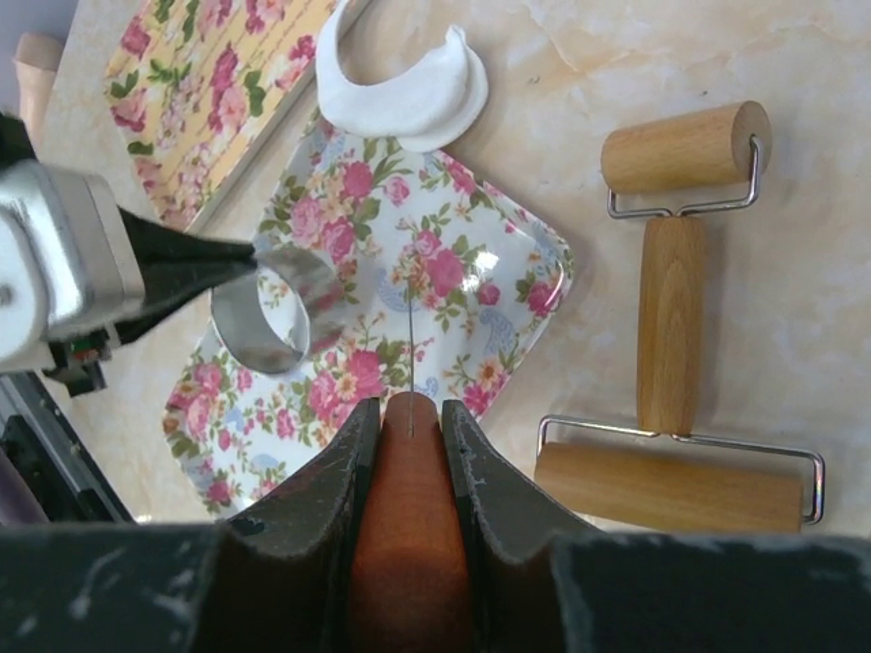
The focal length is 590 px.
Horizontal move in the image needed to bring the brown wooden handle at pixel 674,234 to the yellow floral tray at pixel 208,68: left.
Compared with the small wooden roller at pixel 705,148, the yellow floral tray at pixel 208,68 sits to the left in the photo.
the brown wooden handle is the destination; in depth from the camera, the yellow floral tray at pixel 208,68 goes closer
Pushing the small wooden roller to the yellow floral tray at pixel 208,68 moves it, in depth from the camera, farther
